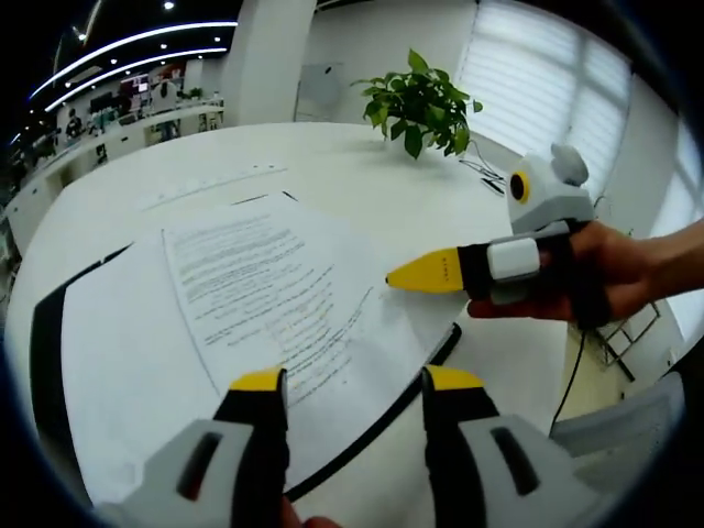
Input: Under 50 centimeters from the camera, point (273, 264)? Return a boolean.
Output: true
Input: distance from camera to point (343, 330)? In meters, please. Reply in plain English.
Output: The z-distance from the camera to point (343, 330) is 0.176 meters.
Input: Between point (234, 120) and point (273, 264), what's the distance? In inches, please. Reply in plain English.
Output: Going straight from point (234, 120) to point (273, 264) covers 109.6 inches.
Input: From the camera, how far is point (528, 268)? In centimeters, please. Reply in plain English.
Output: The range from the camera to point (528, 268) is 10.9 centimeters.
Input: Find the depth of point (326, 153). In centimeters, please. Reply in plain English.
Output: Point (326, 153) appears at a camera distance of 56.0 centimeters.
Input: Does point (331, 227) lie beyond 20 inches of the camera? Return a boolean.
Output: false
